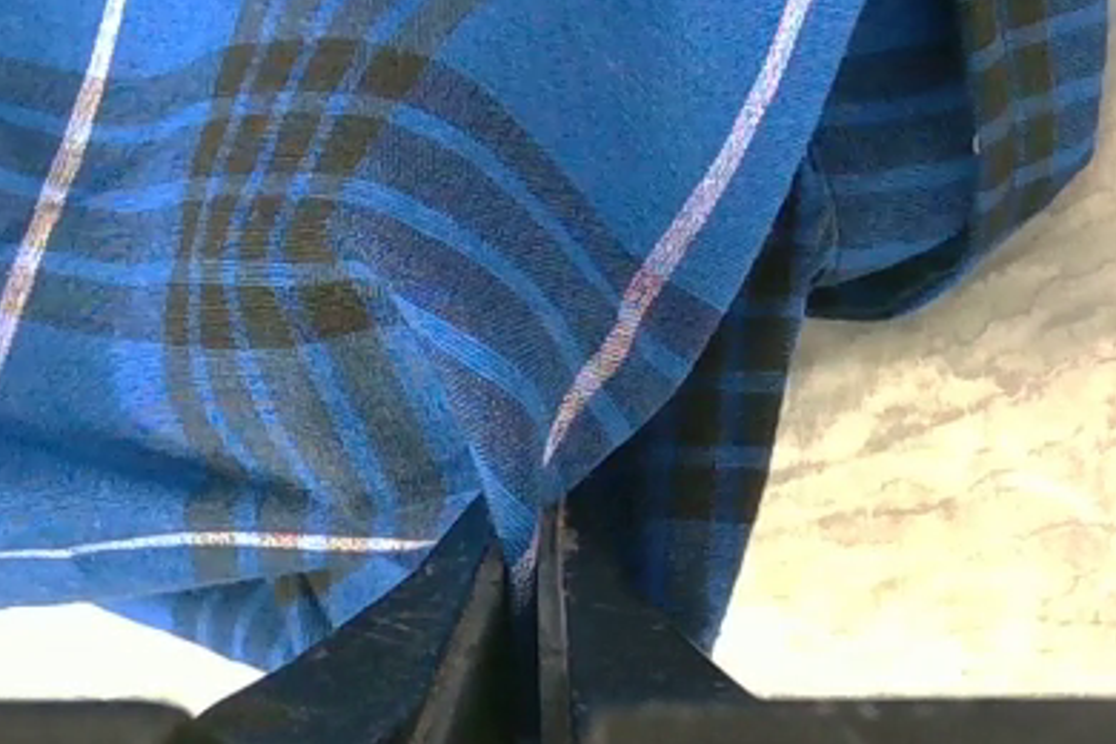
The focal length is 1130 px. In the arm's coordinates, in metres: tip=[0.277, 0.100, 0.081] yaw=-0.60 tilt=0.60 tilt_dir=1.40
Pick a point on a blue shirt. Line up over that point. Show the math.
Blue shirt: pixel (350, 121)
Going straight down, the gripper lands at: (655, 347)
Offset right in the image ≈ -0.029 m
Offset up in the image ≈ 0.048 m
Image right, in the arm's axes = (cos(yaw), sin(yaw)) = (cos(-0.60), sin(-0.60)) = (0.825, -0.565)
Image up, in the arm's axes = (-sin(yaw), cos(yaw)) = (0.565, 0.825)
Move = offset right * image right + offset up * image up = -0.029 * (0.825, -0.565) + 0.048 * (0.565, 0.825) = (0.003, 0.056) m
Target = tip + move = (0.277, 0.100) + (0.003, 0.056) = (0.280, 0.156) m
Distance to move = sqrt(0.003^2 + 0.056^2) = 0.056 m
Lined up to begin with (within 0.02 m)? 0.056 >= 0.02, so no
